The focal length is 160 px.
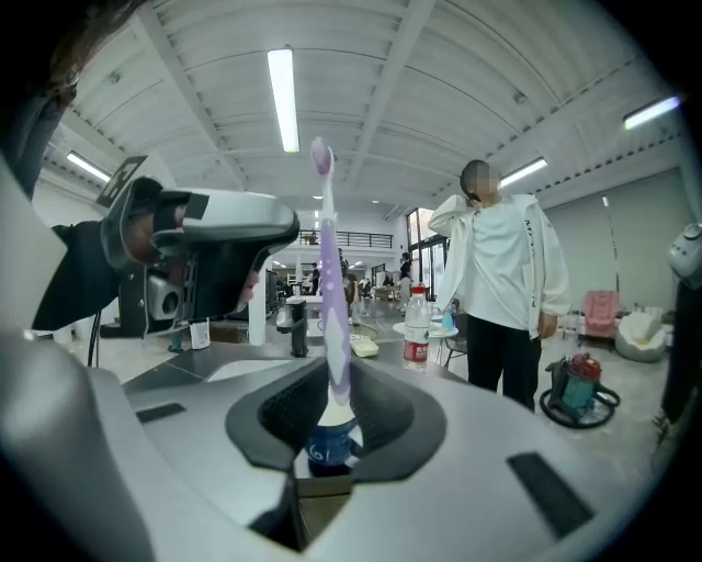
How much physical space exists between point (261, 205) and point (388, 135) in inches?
96.07

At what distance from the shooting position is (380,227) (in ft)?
17.44

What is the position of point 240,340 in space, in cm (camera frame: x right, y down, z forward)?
(-169.0, 98.3, 232.2)

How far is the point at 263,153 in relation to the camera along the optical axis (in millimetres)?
1859

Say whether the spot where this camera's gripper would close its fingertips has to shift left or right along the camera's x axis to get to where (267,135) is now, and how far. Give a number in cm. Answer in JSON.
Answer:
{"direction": "left", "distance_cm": 97.3}

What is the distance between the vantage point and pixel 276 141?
167.5cm

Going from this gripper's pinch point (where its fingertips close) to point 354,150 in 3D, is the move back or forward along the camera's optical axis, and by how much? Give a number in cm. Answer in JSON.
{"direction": "forward", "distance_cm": 183.0}

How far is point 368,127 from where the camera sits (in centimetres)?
143.5

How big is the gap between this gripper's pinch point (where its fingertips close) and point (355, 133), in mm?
2422

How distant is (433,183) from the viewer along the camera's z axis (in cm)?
259.3

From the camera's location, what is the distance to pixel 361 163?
201.5cm

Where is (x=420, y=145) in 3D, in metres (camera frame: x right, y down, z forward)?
(1.008, -1.810, 1.757)

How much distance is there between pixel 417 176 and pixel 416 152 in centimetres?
58.6

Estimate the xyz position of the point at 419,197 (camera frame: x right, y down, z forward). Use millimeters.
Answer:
(1478, -1660, 2957)

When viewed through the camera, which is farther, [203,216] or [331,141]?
[331,141]

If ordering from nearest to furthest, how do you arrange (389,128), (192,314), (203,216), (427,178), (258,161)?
(203,216)
(192,314)
(389,128)
(258,161)
(427,178)

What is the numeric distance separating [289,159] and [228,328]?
2823 mm

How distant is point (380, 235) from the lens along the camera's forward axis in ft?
17.62

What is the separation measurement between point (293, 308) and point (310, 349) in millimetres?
176

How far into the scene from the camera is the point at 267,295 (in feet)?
10.77

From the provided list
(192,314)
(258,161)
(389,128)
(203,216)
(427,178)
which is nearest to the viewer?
(203,216)

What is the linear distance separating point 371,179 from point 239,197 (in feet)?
10.14

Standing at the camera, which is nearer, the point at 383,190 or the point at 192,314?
the point at 192,314

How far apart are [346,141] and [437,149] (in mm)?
1270

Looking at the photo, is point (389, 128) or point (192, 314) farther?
point (389, 128)

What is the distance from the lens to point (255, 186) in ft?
7.91

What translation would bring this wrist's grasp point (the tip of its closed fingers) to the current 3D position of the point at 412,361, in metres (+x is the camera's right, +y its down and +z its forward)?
(0.172, 0.148, 0.260)
